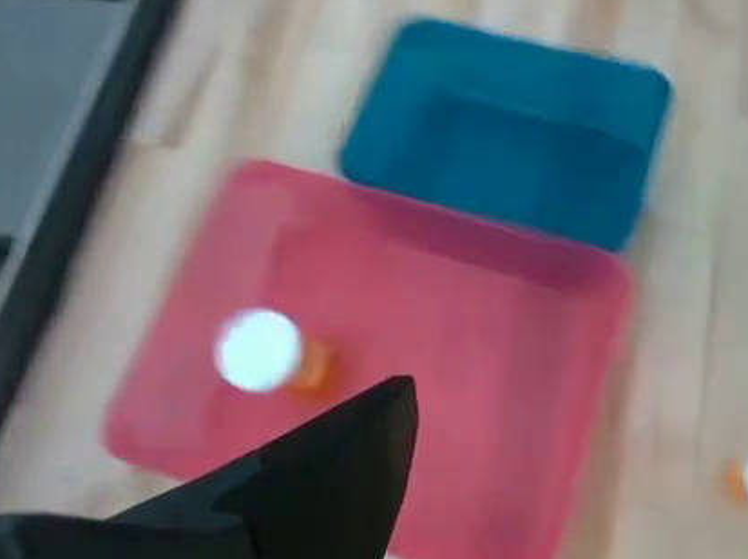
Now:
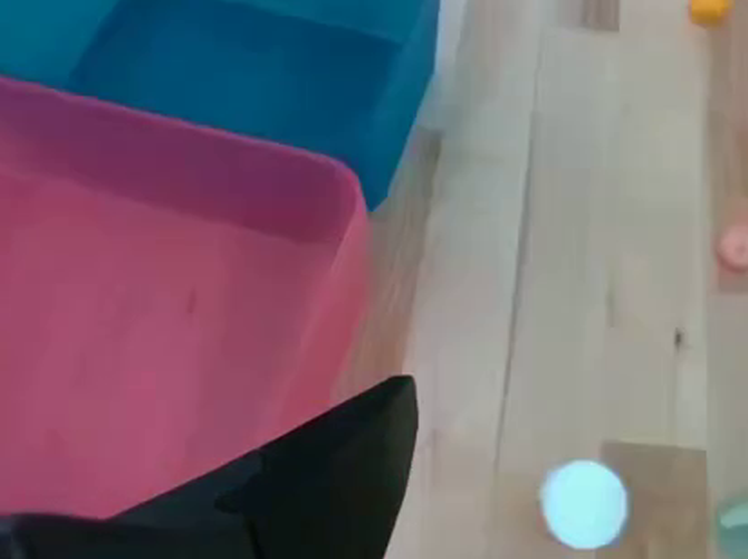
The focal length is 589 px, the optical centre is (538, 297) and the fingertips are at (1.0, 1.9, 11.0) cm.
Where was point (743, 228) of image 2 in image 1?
out of view
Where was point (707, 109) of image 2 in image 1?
out of view
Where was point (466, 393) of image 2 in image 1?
[676, 398]
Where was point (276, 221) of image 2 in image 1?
[551, 279]
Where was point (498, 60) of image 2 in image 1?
[694, 145]
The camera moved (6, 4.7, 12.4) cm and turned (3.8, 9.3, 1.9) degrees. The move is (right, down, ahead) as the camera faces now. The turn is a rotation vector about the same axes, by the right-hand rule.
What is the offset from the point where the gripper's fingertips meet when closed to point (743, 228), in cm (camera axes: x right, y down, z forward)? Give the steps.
Match in image 1: out of view, so can't triangulate
Estimated depth ≈ 27.4 cm
Right of the camera = (x − centre x) × depth ÷ focal length = (743 − 538) × 27.4 ÷ 589 = 9.5 cm
Down from the camera = (y − centre y) × depth ÷ focal length = (228 − 297) × 27.4 ÷ 589 = -3.2 cm
From the fingertips = (right, down, depth) − fingertips = (9.5, -3.2, 27.4) − (1.0, 1.9, 11.0) = (8.5, -5.1, 16.4) cm
Between the fingers? no
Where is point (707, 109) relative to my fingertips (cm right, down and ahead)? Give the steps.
Match in image 1: out of view, so can't triangulate
Estimated depth ≈ 31.7 cm
Right of the camera = (x − centre x) × depth ÷ focal length = (707 − 538) × 31.7 ÷ 589 = 9.1 cm
Down from the camera = (y − centre y) × depth ÷ focal length = (109 − 297) × 31.7 ÷ 589 = -10.1 cm
From the fingertips = (right, down, depth) − fingertips = (9.1, -10.1, 31.7) − (1.0, 1.9, 11.0) = (8.1, -12.0, 20.7) cm
Between the fingers? no
